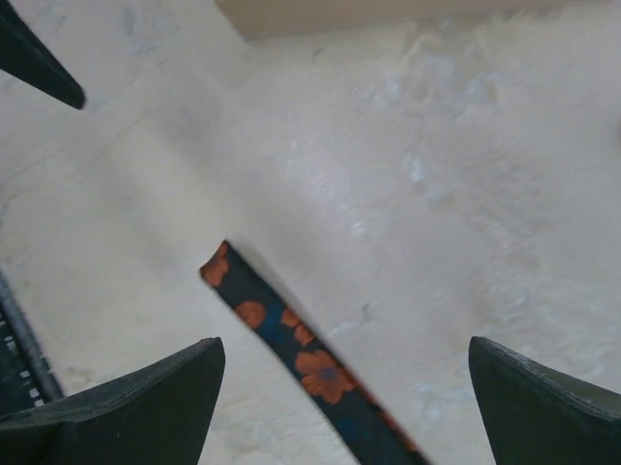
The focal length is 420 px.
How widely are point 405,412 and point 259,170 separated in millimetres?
226

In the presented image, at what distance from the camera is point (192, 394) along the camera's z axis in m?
0.117

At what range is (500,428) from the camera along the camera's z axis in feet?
0.351

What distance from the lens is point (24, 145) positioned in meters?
0.468

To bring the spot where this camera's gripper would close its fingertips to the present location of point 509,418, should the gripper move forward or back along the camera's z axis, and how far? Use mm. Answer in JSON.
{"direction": "back", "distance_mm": 44}

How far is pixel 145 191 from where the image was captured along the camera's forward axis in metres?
0.405

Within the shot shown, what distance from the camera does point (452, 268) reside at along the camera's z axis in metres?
0.300

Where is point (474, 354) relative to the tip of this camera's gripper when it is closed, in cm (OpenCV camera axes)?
(4.2, 0.2, -1.2)

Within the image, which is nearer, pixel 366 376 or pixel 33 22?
pixel 366 376

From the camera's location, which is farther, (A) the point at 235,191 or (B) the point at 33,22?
(B) the point at 33,22

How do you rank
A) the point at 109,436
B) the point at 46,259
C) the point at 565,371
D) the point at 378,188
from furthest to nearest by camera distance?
the point at 46,259, the point at 378,188, the point at 565,371, the point at 109,436

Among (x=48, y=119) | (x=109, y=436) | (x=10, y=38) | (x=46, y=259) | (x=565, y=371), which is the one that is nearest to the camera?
(x=109, y=436)

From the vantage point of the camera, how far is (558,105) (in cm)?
29.7

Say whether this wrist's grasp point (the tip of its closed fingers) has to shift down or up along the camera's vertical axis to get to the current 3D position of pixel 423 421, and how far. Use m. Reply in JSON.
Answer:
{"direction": "down", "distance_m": 0.096}

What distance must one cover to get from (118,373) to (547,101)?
0.415 meters

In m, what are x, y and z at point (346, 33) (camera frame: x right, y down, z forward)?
(0.032, -0.174, 0.367)

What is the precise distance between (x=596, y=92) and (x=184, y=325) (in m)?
0.371

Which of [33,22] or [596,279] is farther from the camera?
[33,22]

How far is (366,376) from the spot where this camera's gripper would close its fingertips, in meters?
0.178

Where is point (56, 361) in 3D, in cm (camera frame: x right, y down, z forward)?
(-23.0, 11.8, 40.2)

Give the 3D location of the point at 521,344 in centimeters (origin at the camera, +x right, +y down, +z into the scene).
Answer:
(14.5, 7.7, 27.6)

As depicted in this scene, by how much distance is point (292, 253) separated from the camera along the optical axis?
344mm

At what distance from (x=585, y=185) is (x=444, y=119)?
11.3 centimetres

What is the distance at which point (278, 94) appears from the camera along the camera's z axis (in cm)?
37.7

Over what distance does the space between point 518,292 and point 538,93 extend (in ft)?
0.495

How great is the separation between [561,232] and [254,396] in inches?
10.23

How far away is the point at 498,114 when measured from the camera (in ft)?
1.017
